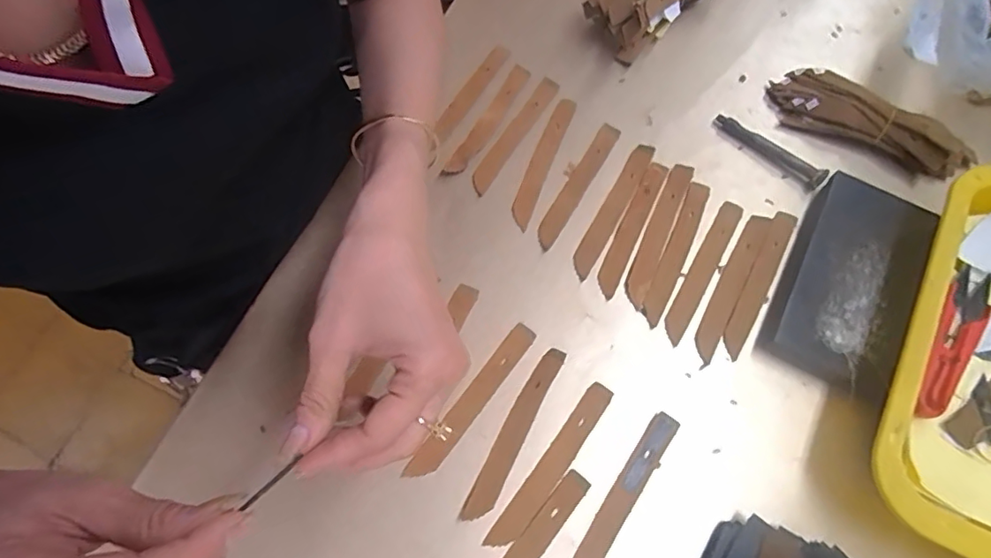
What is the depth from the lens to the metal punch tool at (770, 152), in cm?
43.1
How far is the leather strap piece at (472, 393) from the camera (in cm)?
36.7
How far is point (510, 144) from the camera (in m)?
0.441
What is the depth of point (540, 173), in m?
0.434
